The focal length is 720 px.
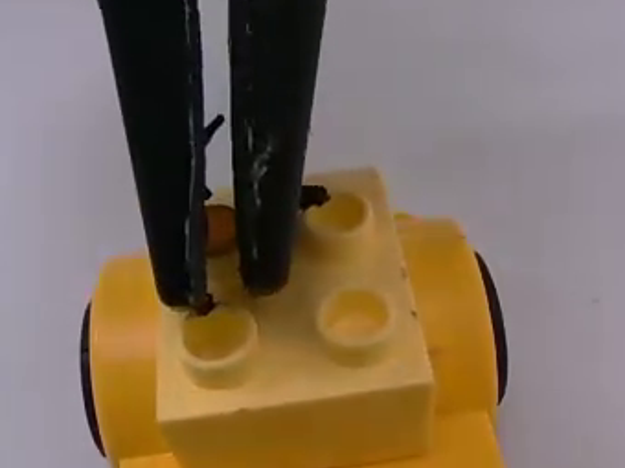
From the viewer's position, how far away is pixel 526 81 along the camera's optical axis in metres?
0.188

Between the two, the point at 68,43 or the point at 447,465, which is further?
the point at 68,43

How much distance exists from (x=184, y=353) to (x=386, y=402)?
0.95 inches

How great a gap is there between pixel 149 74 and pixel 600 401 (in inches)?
3.67

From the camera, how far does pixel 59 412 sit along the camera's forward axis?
0.418 feet

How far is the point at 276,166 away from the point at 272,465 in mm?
38

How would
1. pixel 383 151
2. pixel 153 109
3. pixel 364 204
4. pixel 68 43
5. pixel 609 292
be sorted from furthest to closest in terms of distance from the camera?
pixel 68 43 > pixel 383 151 > pixel 609 292 > pixel 364 204 > pixel 153 109

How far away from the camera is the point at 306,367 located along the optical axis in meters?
0.084

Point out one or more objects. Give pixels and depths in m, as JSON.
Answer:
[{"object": "pale yellow block", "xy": [298, 430], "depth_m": 0.084}]

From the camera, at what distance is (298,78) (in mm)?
74

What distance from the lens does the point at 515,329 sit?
133 mm

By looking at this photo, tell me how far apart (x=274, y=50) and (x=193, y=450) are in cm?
4.7

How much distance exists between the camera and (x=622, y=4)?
0.212 meters

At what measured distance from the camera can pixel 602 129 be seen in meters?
0.173

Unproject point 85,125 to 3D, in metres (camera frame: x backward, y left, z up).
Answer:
(-0.186, 0.057, 0.027)

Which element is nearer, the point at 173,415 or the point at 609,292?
the point at 173,415

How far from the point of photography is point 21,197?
169 millimetres

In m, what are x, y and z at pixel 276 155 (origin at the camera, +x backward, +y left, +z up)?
(-0.076, 0.004, 0.008)
